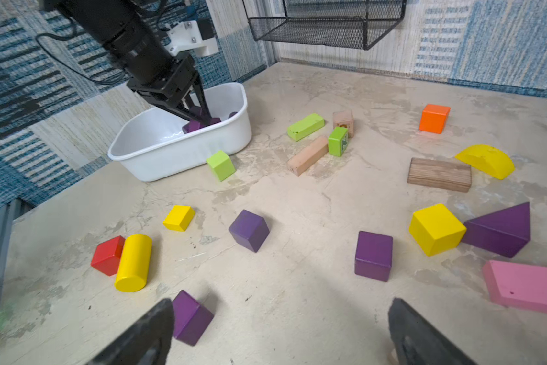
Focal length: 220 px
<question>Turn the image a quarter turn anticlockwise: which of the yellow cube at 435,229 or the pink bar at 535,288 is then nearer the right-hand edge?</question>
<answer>The pink bar.</answer>
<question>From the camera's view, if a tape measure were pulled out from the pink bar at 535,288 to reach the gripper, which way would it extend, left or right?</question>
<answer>Left.</answer>
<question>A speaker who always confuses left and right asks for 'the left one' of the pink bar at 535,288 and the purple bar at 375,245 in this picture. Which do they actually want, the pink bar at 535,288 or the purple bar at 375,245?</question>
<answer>The pink bar.</answer>
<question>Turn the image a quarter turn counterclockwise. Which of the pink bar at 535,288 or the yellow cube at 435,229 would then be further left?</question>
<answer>The yellow cube.</answer>
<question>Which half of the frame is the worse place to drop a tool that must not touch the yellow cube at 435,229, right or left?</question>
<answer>Right.</answer>
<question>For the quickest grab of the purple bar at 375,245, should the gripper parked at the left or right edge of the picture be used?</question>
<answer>Right.</answer>
